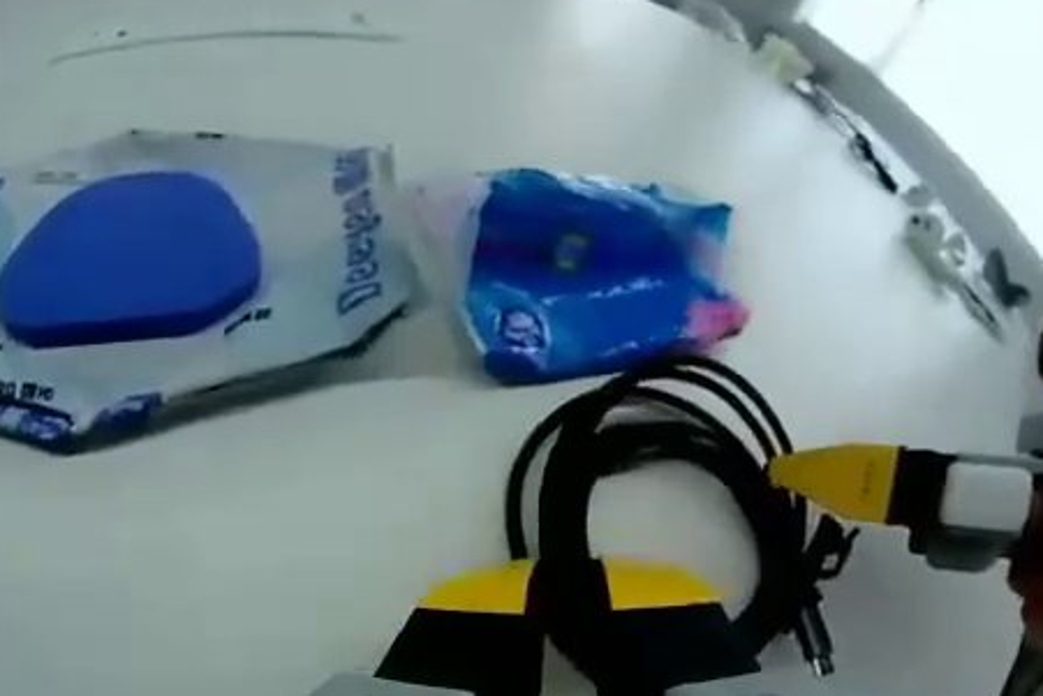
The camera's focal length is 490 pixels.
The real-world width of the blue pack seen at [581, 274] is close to 73 millimetres.
